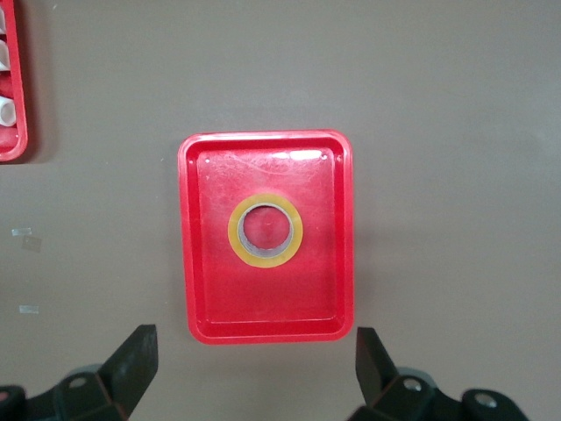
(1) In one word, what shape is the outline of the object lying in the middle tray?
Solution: Round
(2) how far pixel (445, 307) from the tape near (238, 235)
No need to be exact. Spell it out.
Solution: Fifteen inches.
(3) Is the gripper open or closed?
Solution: The gripper is open.
(4) What is the depth value of the tape near (238, 235)? No need to be exact. Spell it out.
Solution: Twenty inches.
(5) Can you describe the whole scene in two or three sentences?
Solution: A red tray sits on a plain grey surface with a roll of yellowish tape lying inside it. Part of another red tray holding white objects shows at the upper left. Two black gripper fingers reach in from the bottom corners.
(6) Camera distance of pixel (23, 356)? No need to be exact. Spell it out.
Solution: Twenty-three inches.
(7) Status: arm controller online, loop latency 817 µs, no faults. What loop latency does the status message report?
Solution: 817 µs
